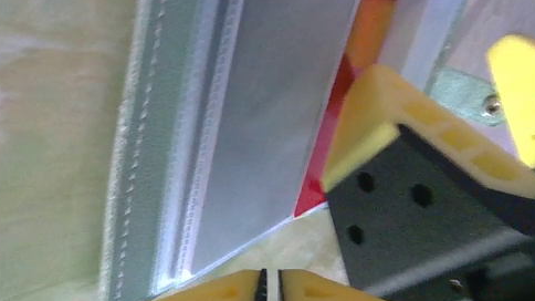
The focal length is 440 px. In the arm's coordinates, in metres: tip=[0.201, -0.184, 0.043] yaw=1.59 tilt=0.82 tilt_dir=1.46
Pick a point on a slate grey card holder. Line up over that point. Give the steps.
Slate grey card holder: pixel (176, 58)
Where the gripper would land: (180, 191)
Error right in the picture ~ 0.004 m
Error up in the picture ~ 0.037 m
Picture right, in the arm's axes = (cos(yaw), sin(yaw)) = (cos(1.59), sin(1.59)) = (-0.019, 1.000)
Picture up, in the arm's axes = (-sin(yaw), cos(yaw)) = (-1.000, -0.019)
Move = error right * picture right + error up * picture up = 0.004 * (-0.019, 1.000) + 0.037 * (-1.000, -0.019) = (-0.037, 0.003) m
New position = tip + move = (0.201, -0.184) + (-0.037, 0.003) = (0.164, -0.181) m
Length of the move = sqrt((-0.037)**2 + 0.003**2) = 0.037 m
Lined up to begin with (within 0.02 m)? 0.037 >= 0.02, so no
